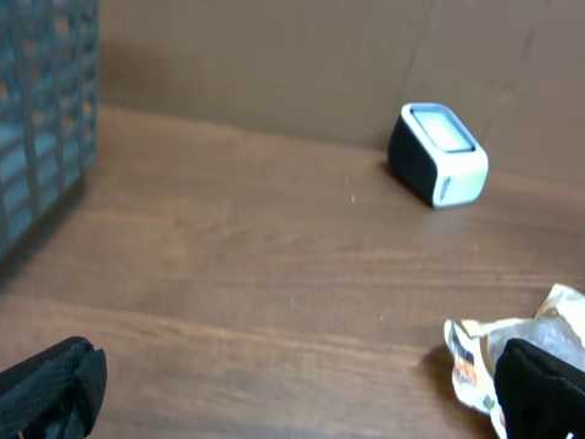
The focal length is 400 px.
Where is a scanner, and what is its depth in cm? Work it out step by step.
Pixel: (438, 150)
Endpoints: (396, 121), (481, 193)
Size in pixels = sqrt((481 - 396)**2 + (193 - 121)**2) = 111 px
Physical size ~ 14.0 cm
Distance = focal length * physical size / size in pixels = 400 * 14.0 / 111 = 50.5 cm
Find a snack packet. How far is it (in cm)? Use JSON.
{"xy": [468, 354], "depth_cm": 26.7}
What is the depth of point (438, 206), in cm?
48.5
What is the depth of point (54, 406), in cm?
7.8
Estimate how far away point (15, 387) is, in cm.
6.8
